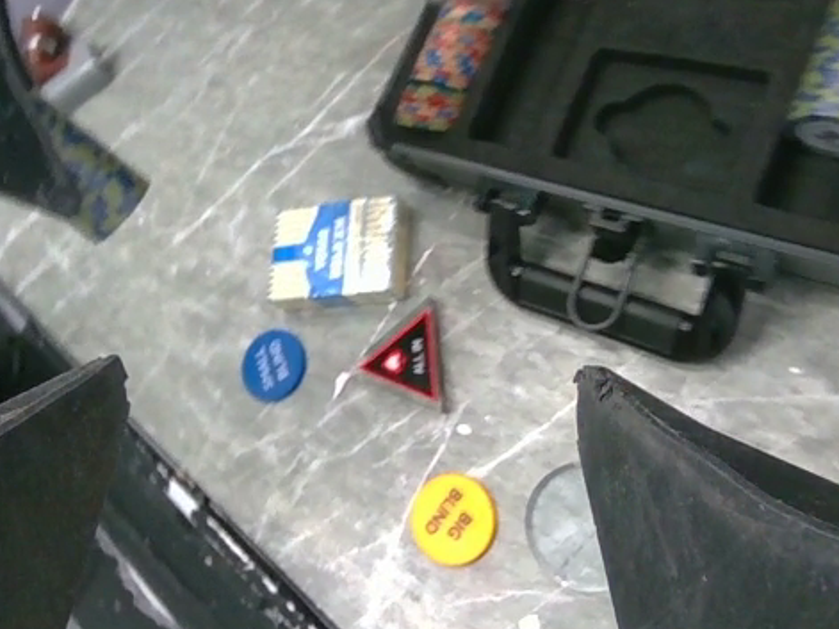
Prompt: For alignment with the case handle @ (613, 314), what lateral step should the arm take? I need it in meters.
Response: 0.128 m to the right, approximately.

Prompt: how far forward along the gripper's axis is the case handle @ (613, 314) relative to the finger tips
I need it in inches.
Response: About 6.4 in, forward only.

